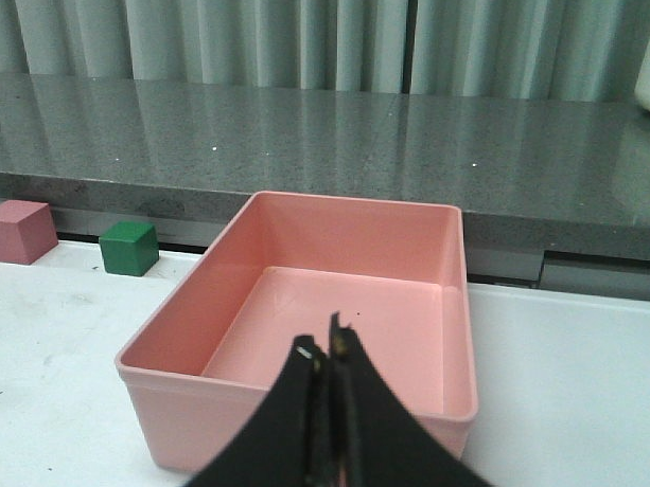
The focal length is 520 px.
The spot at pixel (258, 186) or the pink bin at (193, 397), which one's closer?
pink bin at (193, 397)
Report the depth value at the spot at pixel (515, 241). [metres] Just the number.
0.596
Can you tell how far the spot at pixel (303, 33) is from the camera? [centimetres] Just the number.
114.7
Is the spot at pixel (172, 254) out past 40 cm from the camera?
Yes
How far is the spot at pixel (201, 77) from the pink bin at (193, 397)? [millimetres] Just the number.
1060
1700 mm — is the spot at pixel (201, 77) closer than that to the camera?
Yes
